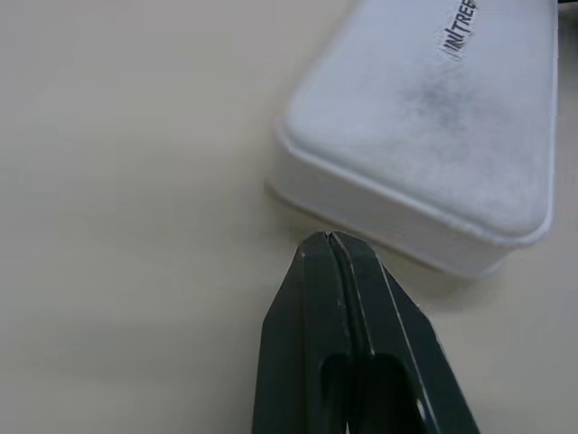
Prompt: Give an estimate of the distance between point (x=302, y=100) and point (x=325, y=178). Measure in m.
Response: 0.023 metres

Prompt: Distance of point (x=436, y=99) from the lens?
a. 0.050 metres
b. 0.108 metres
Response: b.

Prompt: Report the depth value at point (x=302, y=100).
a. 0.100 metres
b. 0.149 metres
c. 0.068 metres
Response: a.

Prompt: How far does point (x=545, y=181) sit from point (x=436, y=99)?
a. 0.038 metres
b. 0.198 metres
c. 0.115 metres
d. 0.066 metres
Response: a.

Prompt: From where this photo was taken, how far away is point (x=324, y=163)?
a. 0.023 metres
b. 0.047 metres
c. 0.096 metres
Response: c.

